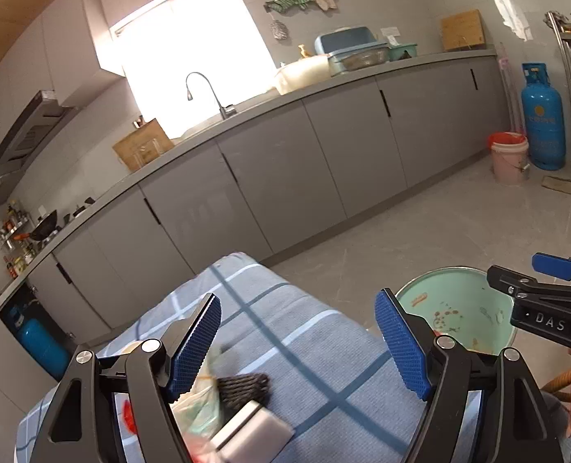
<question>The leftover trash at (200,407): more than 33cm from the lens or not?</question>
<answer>No.</answer>
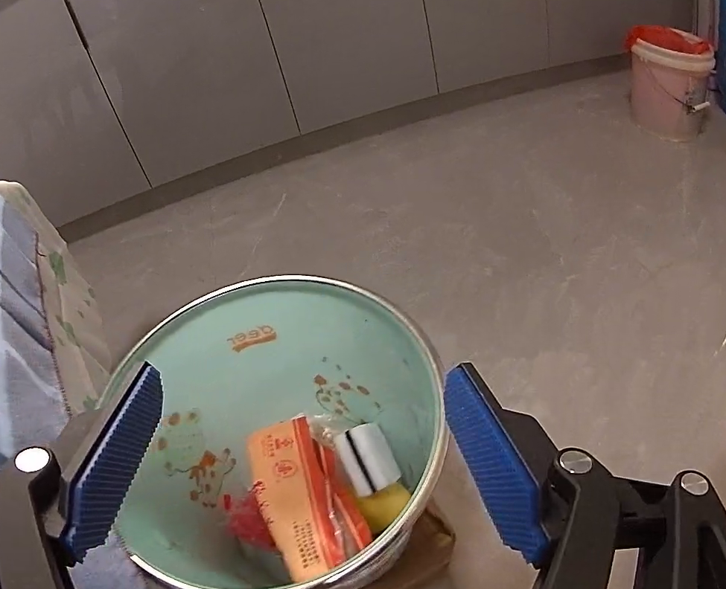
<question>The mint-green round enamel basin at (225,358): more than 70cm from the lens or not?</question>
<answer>No.</answer>
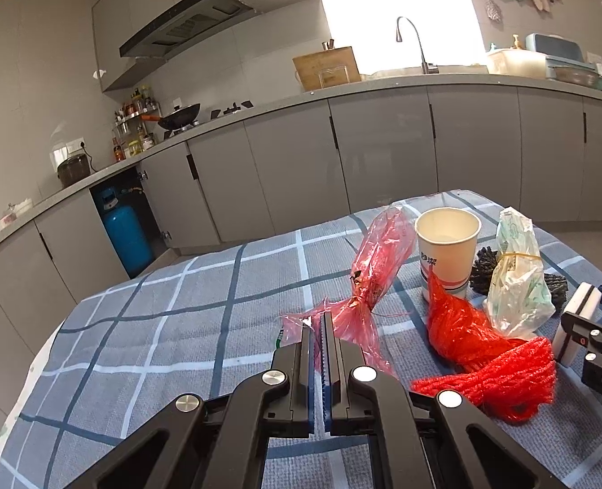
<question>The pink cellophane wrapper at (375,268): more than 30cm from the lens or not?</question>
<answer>No.</answer>
